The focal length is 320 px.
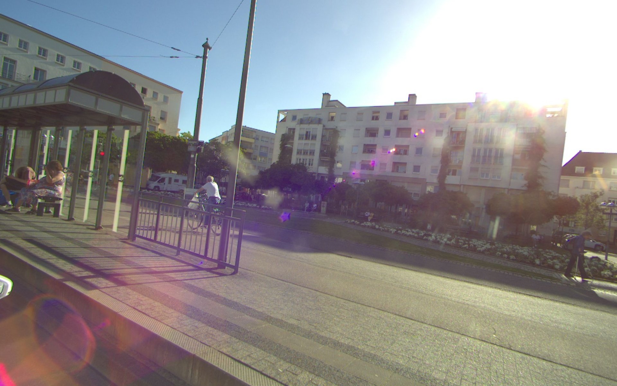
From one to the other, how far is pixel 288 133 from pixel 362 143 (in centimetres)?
1653

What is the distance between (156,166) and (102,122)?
137 ft

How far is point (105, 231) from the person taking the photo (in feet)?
22.9

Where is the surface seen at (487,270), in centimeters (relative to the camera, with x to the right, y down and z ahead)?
(549, 205, 982)

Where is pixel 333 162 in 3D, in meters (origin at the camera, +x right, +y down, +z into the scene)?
(4.42, -6.94, 58.45)

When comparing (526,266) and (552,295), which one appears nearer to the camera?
(552,295)

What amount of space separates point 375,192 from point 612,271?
25718mm

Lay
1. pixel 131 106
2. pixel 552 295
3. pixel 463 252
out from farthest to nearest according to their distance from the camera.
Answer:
1. pixel 463 252
2. pixel 552 295
3. pixel 131 106

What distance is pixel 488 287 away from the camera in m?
7.89

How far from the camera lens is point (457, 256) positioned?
12393 mm

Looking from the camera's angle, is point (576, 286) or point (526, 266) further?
point (526, 266)

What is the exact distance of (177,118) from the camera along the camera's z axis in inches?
2360

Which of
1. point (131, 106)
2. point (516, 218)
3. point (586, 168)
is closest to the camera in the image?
point (131, 106)

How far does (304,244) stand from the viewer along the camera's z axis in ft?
36.0

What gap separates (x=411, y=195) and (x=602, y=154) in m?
53.8

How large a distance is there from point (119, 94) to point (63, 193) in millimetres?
3874

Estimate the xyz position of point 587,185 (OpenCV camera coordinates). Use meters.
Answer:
(59.44, -3.28, 67.84)

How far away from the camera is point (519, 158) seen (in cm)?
4535

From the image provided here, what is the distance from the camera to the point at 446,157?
159ft

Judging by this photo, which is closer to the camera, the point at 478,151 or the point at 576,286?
the point at 576,286

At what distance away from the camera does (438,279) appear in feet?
26.1

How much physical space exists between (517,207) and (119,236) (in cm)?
2986

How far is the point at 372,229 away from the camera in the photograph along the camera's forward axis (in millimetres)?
19278
